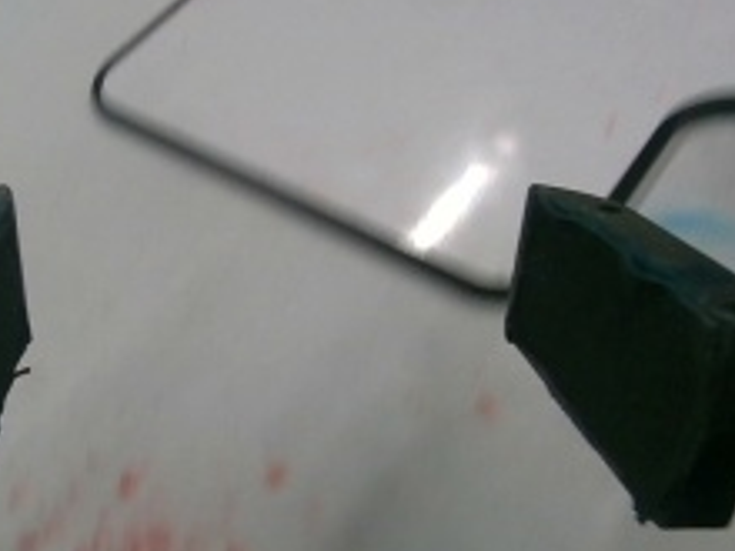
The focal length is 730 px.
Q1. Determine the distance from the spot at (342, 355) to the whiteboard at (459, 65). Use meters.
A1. 0.096

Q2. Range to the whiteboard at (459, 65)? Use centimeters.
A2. 21.3

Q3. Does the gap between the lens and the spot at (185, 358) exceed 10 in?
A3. No.

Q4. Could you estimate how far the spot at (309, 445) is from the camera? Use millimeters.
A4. 154

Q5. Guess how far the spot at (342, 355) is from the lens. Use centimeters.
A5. 16.6

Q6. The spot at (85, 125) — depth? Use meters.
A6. 0.219

